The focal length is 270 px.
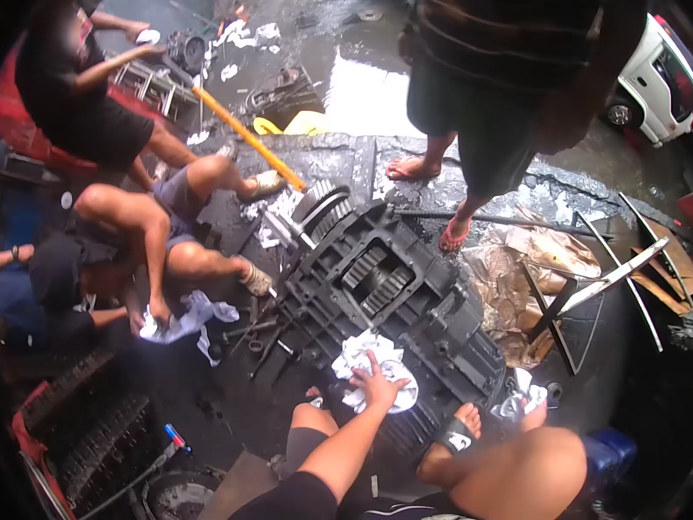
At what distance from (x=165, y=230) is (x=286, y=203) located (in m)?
0.610

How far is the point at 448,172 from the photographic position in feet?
3.780

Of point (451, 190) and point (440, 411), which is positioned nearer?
point (440, 411)

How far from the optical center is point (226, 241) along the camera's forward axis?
1254 millimetres

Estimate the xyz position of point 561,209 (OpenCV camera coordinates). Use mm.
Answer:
(1176, -286, 1083)

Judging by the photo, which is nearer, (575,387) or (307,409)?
(307,409)

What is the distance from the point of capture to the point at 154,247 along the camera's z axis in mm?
665

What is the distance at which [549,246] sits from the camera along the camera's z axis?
40.43 inches

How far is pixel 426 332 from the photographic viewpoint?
62.8cm

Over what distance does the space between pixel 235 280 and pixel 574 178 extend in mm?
1934

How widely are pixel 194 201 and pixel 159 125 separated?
391 mm

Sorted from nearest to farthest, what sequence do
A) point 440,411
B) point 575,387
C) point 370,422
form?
point 370,422
point 440,411
point 575,387

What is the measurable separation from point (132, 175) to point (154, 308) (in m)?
0.982

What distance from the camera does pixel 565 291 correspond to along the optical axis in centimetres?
72.7

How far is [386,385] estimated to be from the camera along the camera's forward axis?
1.865 feet

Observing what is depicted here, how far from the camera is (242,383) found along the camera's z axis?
1154 mm

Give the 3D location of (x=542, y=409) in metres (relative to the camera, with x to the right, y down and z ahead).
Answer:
(0.442, 0.338, 0.408)

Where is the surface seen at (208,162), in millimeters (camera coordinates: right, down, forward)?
(-452, -320, 744)

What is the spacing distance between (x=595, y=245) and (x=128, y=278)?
8.430 feet

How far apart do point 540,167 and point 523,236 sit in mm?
445

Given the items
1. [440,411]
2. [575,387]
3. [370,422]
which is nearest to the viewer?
[370,422]

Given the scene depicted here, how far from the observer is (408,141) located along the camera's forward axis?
1.184 m
